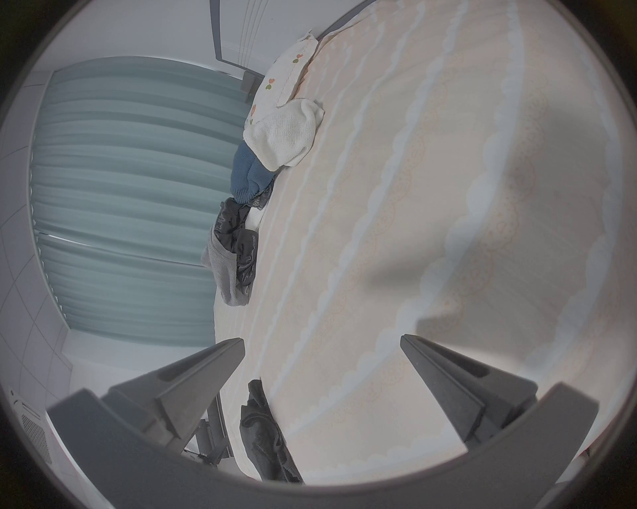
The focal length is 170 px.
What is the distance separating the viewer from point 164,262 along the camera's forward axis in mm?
1339

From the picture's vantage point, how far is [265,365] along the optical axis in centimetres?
28.7

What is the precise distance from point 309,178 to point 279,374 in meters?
0.311

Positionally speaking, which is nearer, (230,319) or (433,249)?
(433,249)

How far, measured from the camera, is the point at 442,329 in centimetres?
8.4

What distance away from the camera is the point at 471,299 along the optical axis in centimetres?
7.3

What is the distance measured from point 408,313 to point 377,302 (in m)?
0.027

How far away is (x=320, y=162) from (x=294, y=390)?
320 millimetres

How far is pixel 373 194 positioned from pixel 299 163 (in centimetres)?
20.0

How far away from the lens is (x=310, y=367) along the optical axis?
0.179m

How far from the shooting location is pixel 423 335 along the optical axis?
0.303 feet

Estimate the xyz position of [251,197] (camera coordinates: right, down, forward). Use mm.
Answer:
(-173, -147, 415)

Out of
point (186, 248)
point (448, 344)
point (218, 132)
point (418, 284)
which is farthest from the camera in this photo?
point (186, 248)

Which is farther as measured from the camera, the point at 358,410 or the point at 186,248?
the point at 186,248

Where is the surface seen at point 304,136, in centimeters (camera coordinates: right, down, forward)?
(-2.2, -19.3, 24.6)

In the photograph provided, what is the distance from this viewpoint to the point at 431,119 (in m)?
0.098

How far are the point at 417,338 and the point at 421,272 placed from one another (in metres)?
0.043

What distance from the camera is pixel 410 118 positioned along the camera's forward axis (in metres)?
0.114

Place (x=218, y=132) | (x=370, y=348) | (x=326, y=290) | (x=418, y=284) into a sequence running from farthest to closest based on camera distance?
1. (x=218, y=132)
2. (x=326, y=290)
3. (x=370, y=348)
4. (x=418, y=284)

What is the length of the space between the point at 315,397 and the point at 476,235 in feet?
0.715

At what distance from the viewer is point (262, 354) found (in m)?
0.303

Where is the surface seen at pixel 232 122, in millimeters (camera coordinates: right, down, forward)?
(-673, -1046, 1055)

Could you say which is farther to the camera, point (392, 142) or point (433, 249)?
point (392, 142)
